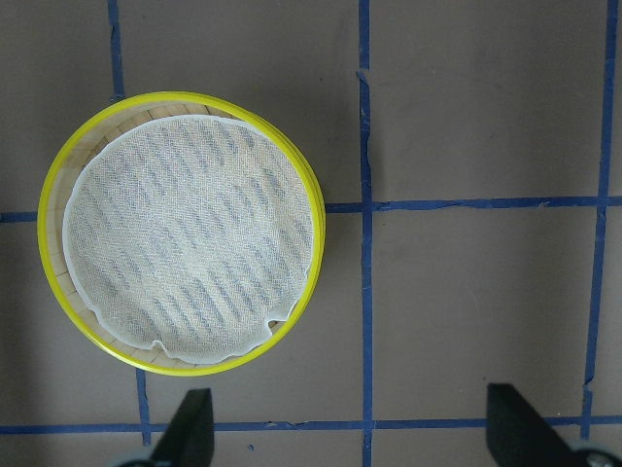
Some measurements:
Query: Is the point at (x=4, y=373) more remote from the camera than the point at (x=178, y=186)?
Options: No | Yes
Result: Yes
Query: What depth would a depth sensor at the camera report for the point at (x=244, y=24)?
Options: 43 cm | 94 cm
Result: 43 cm
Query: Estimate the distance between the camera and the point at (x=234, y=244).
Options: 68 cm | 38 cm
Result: 38 cm
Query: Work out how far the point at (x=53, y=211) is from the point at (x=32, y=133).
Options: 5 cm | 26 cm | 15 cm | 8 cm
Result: 15 cm
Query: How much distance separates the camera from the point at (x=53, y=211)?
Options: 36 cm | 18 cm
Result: 36 cm
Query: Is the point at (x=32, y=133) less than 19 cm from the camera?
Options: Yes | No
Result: No
